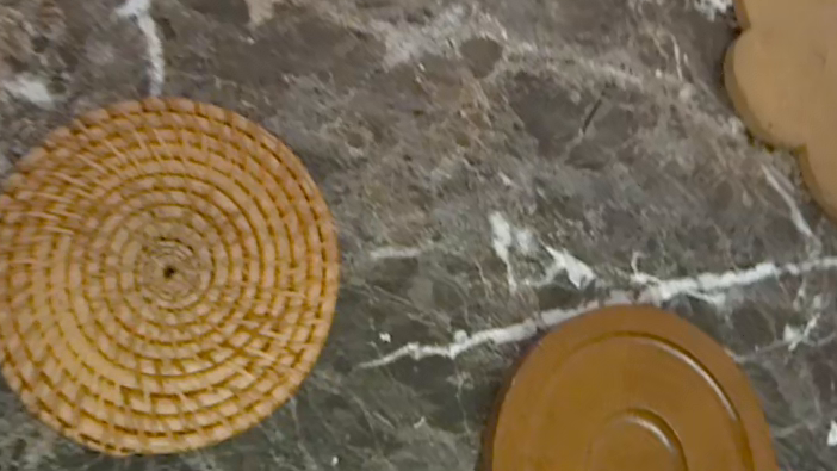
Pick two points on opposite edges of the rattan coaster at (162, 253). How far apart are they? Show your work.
True size ≈ 10.5 cm
Edges: (157, 99), (157, 452)
Size in the image = 452 - 99 = 353 px
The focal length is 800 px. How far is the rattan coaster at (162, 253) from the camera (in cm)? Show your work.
Depth = focal length * true size / size in the image = 800 * 10.5 / 353 = 23.8 cm
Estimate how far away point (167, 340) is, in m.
0.246
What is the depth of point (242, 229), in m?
0.261
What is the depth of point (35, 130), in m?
0.256
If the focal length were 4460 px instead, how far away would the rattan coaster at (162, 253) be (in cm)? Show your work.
Depth = focal length * true size / size in the image = 4460 * 10.5 / 353 = 132.7 cm
